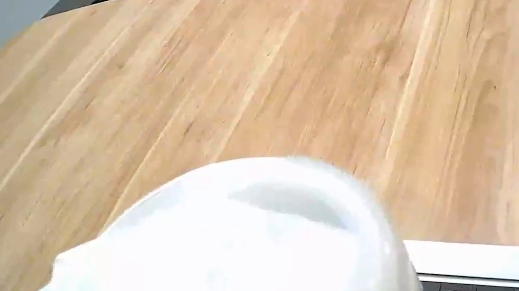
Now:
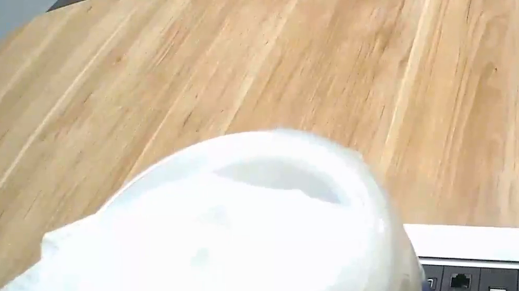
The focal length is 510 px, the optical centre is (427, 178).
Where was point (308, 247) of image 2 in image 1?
[318, 274]
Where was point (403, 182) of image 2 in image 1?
[402, 197]
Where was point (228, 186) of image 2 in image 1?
[239, 211]
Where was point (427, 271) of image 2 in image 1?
[426, 288]
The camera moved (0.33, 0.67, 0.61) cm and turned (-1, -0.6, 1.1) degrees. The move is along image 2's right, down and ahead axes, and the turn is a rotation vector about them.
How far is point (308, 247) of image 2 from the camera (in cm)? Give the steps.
Match in image 1: (318, 274)
Lens distortion: small
With the camera's turn undone = (318, 274) rotated by (1, 0.6, -1.1) degrees = (326, 267)
Disparity in y = 267 - 247 = 20 px
Pixels from centre = 267 - 178 = 89 px
Depth = (focal length × move down - pixels from centre × move ahead) / disparity = (510 × 0.67 - 89 × 0.61) / 20 = (341.7 - 54.29) / 20 = 287.41 / 20 = 14.4 cm
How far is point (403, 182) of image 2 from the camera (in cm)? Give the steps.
Match in image 1: (402, 197)
Lens distortion: small
With the camera's turn undone = (402, 197) rotated by (1, 0.6, -1.1) degrees = (408, 189)
Disparity in y = 189 - 182 = 7 px, too small to triangulate
Depth ≈ 42.3 cm
